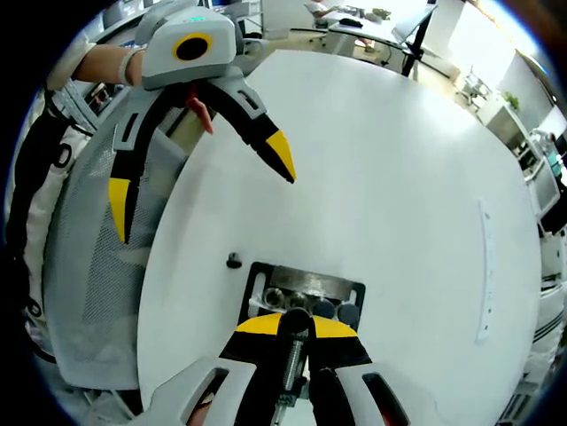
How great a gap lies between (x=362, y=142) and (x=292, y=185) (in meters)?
0.14

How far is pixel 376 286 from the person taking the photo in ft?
0.66

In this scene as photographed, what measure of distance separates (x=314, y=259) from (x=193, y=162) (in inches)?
9.24

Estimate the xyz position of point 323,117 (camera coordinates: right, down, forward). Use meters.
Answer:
(0.056, -0.187, 0.285)

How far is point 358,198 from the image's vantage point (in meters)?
0.24

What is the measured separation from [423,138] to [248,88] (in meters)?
0.34

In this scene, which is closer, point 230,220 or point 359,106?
point 230,220

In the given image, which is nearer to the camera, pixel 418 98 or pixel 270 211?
pixel 270 211

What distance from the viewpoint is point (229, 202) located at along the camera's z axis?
0.772ft

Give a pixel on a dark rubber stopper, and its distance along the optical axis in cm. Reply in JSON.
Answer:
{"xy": [296, 315], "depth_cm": 10.6}

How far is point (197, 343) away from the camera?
179 millimetres

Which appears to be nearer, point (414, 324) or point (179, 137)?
point (414, 324)

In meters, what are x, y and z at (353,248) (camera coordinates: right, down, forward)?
(0.073, 0.027, 0.215)

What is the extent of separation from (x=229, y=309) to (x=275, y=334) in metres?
0.14

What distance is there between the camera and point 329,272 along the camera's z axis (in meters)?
0.21

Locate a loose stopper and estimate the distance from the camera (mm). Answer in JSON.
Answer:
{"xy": [233, 261], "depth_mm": 201}

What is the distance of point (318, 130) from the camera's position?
274 millimetres

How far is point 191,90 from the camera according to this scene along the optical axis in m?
0.13

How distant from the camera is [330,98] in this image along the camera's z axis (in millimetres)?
306
